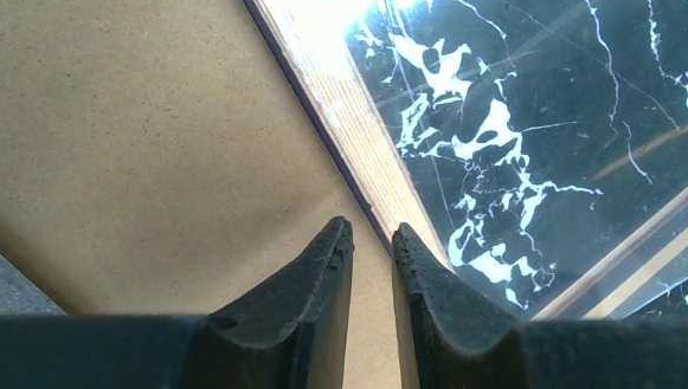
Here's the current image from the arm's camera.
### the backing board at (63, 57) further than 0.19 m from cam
nope

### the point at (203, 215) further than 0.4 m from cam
nope

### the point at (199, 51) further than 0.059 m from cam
yep

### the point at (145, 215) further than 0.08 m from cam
yep

